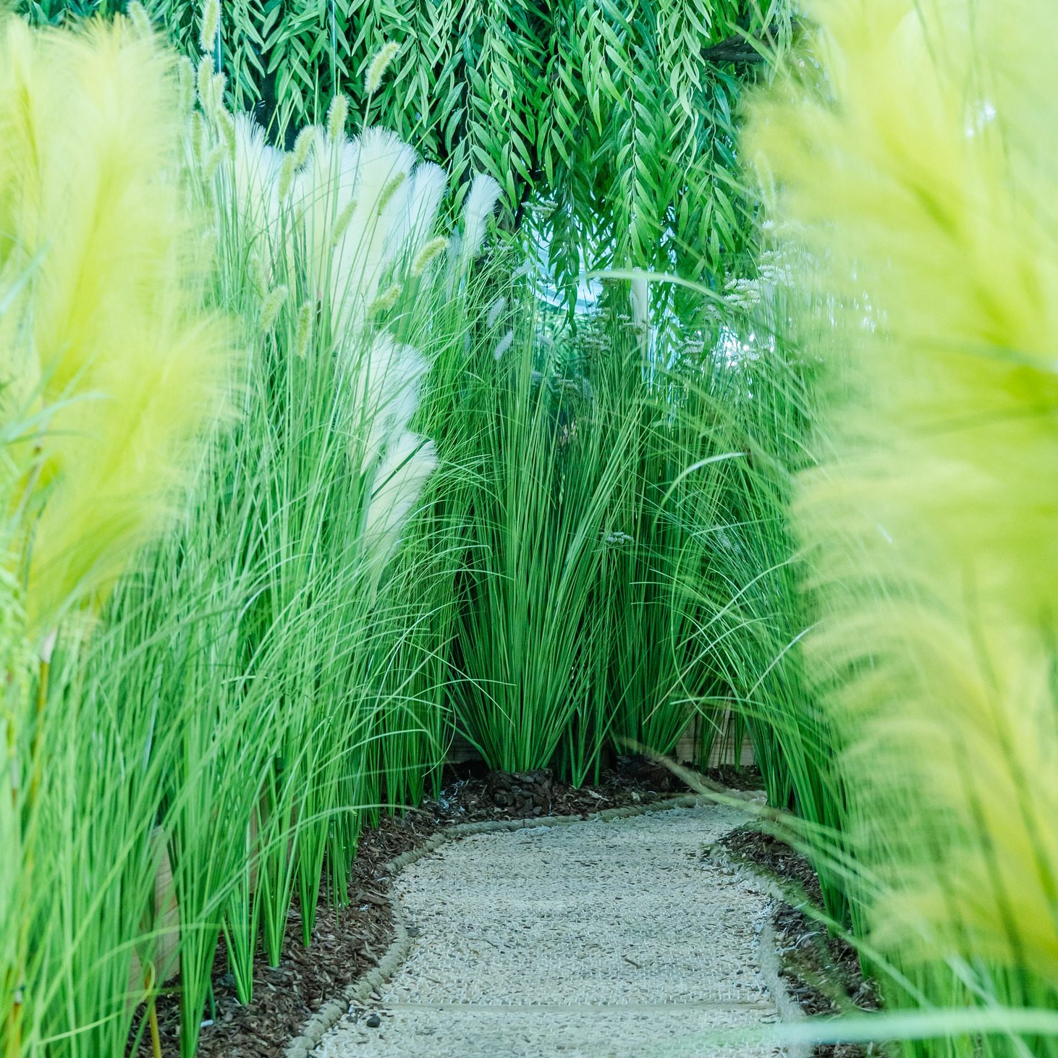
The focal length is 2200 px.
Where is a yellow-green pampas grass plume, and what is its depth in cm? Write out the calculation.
Pixel: (111, 296)
Opposite edges: (101, 25), (111, 582)
Size in pixels = √((111 − 101)² + (582 − 25)²) = 557 px
Physical size ≈ 55.0 cm
Distance = focal length × physical size ÷ size in pixels = 2200 × 55.0 ÷ 557 = 217.2 cm
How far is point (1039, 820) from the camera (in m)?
1.515
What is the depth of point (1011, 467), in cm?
141.4
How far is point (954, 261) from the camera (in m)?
1.442
